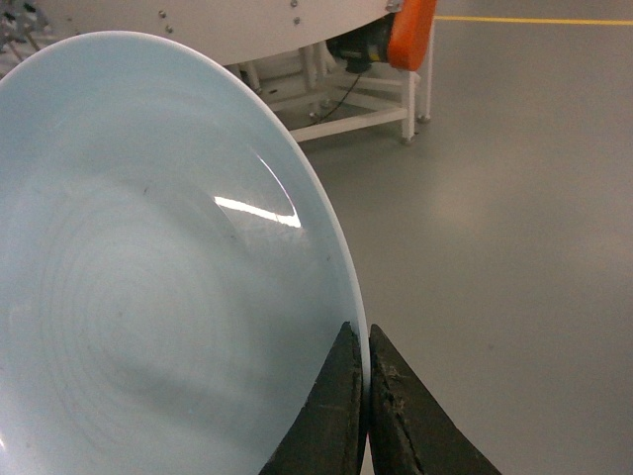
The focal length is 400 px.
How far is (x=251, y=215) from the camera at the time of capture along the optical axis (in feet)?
0.375

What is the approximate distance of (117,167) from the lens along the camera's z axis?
5.21 inches

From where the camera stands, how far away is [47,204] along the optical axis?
5.52 inches

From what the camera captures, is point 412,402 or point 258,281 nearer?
point 412,402

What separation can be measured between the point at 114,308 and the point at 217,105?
0.261ft

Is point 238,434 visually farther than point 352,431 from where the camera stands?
Yes

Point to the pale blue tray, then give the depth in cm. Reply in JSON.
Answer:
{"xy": [149, 277], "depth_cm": 13.1}

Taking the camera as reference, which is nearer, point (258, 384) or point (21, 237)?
point (258, 384)

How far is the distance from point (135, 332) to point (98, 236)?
0.036 m

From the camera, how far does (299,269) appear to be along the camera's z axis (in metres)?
0.106

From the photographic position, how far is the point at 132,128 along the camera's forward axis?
126 millimetres

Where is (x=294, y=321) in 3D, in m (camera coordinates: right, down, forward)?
(-0.008, 0.019, 0.105)

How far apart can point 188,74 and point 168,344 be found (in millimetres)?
83

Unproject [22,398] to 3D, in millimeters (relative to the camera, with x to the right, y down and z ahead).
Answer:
(-110, 55, 143)

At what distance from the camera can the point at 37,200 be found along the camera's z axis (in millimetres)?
140

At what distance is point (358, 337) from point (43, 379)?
0.127m

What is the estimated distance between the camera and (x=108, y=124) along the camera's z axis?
128 mm

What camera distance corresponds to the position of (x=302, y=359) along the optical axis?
102mm
